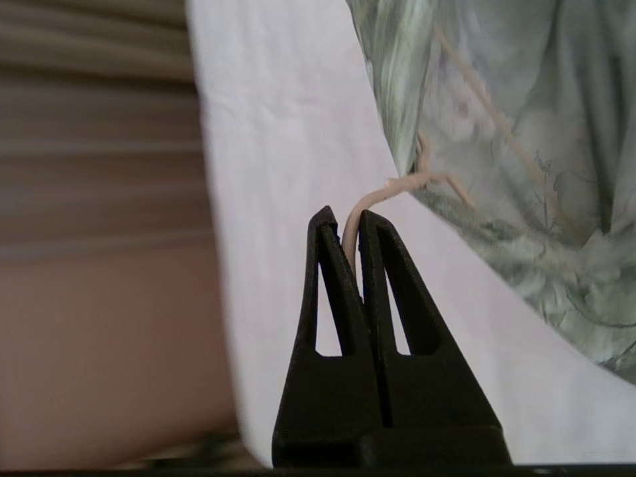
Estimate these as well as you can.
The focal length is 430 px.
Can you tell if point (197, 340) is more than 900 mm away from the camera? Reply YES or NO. YES
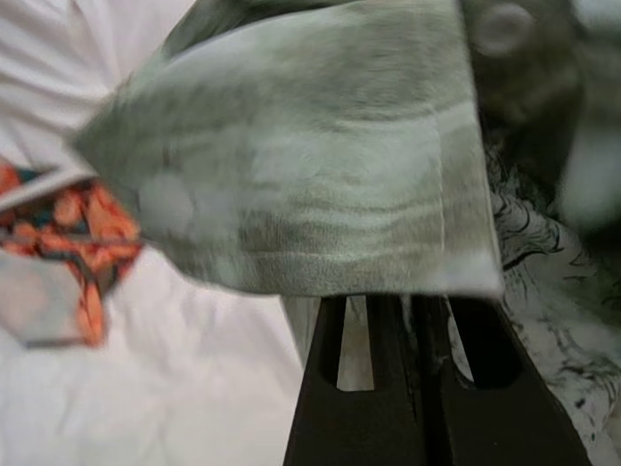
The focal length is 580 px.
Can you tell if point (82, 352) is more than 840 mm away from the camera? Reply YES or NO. NO
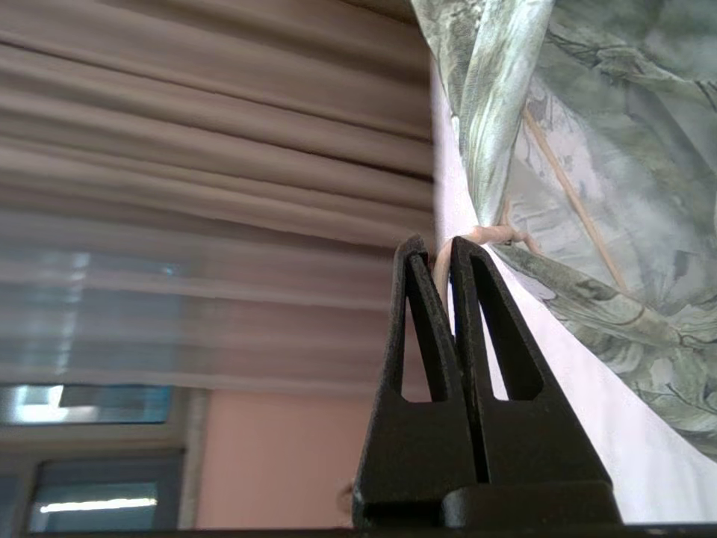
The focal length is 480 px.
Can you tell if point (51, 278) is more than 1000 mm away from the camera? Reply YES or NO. YES
